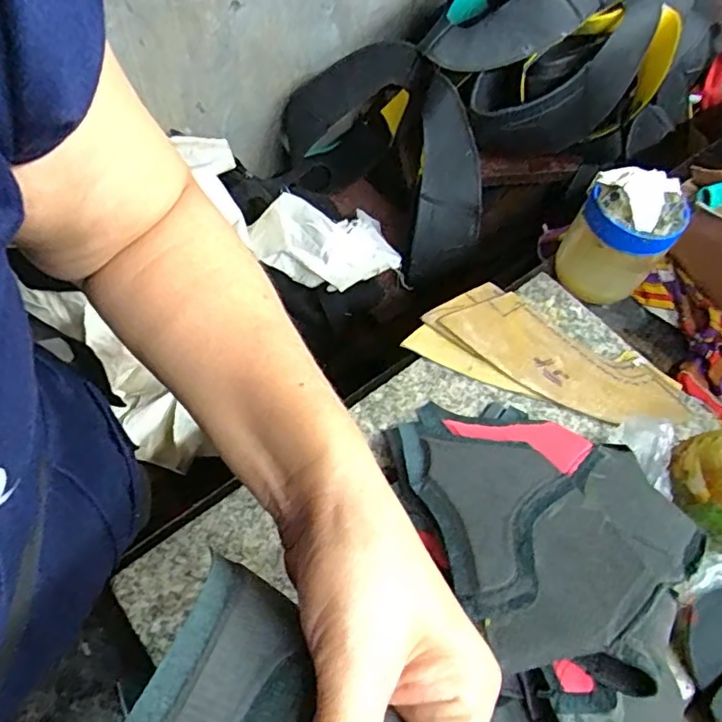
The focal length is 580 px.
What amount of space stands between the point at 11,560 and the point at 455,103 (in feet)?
2.072

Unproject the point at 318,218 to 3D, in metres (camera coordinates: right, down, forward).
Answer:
(-0.051, -0.173, 0.703)

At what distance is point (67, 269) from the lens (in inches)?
11.32

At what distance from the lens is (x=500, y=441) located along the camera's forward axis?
37.5 cm

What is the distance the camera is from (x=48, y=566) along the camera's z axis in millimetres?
301

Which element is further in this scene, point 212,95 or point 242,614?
point 212,95

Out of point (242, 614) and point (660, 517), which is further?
point (660, 517)

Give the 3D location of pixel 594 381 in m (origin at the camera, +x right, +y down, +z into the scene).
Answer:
(0.179, 0.016, 0.446)

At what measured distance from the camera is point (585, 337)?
18.39 inches

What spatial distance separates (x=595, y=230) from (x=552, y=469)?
0.671ft

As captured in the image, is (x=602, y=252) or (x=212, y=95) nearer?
(x=602, y=252)

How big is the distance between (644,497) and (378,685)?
22.7cm

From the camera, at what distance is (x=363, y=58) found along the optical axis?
73.6 cm

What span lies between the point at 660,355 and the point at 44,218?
1.504 feet

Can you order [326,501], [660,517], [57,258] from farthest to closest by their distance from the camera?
[660,517] > [57,258] > [326,501]

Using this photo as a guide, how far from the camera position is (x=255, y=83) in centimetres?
79.0

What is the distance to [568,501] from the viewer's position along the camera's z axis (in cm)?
32.0

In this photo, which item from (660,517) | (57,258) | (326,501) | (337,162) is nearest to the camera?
(326,501)

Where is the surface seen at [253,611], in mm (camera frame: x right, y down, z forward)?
(-39, 91, 210)

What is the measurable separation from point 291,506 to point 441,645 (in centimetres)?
7.8

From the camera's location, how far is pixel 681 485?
1.183 ft

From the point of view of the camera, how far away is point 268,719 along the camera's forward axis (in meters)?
0.180

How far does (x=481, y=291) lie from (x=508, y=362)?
0.067 metres
